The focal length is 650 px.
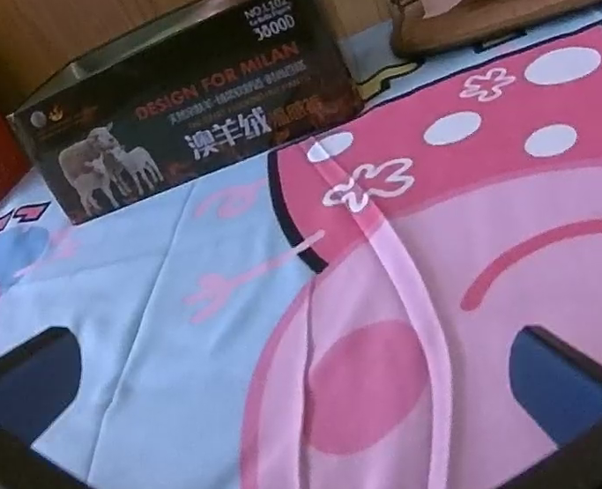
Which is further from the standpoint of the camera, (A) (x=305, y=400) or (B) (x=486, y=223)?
(B) (x=486, y=223)

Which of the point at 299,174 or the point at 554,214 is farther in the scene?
the point at 299,174

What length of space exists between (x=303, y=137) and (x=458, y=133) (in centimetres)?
10.2

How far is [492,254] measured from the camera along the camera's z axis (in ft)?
0.719

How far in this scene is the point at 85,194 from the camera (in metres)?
0.392

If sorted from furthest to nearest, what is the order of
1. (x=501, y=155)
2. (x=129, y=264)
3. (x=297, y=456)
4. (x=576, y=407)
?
(x=129, y=264) > (x=501, y=155) > (x=297, y=456) > (x=576, y=407)

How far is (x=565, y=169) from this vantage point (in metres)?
0.235

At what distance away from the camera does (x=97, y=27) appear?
1.761 ft

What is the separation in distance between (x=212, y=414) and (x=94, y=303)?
4.75 inches

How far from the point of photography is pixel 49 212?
450 mm

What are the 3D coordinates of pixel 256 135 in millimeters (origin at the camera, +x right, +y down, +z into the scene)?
(-25, -62, 367)

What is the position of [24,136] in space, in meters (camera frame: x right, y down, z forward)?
(-0.170, -0.064, 0.374)

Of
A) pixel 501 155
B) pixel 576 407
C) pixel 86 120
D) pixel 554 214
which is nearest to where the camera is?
pixel 576 407

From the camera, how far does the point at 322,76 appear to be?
349 mm

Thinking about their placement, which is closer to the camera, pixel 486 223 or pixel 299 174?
pixel 486 223

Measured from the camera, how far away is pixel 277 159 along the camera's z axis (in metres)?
0.355

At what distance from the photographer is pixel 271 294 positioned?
10.13 inches

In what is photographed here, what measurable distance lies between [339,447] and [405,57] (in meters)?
0.284

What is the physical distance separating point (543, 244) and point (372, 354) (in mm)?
68

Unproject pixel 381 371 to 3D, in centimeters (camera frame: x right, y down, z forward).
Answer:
(2.5, 4.0, 20.1)

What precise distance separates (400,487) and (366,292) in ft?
0.272

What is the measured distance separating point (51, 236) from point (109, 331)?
15.3 cm

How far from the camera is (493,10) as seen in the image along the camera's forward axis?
38.1 centimetres
